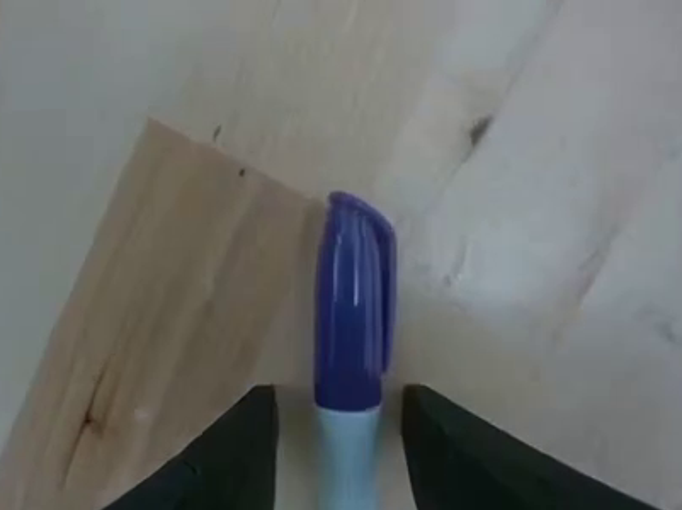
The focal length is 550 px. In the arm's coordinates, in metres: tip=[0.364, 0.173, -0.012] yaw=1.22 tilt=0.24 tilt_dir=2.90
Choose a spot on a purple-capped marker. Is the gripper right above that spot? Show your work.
Purple-capped marker: pixel (354, 291)
Spot straight below the gripper: (339, 402)
Error right in the picture ≈ 0.001 m
Error up in the picture ≈ 0.023 m
Picture right, in the arm's axes = (cos(yaw), sin(yaw)) = (cos(1.22), sin(1.22)) = (0.344, 0.939)
Picture up, in the arm's axes = (-sin(yaw), cos(yaw)) = (-0.939, 0.344)
Move = error right × picture right + error up × picture up = 0.001 × (0.344, 0.939) + 0.023 × (-0.939, 0.344) = (-0.021, 0.009) m
Goal = tip + move = (0.364, 0.173) + (-0.021, 0.009) = (0.343, 0.182) m
Distance to move = √((-0.021)² + 0.009²) = 0.023 m
Lined up (within 0.02 m)? 0.023 ≥ 0.02, so no
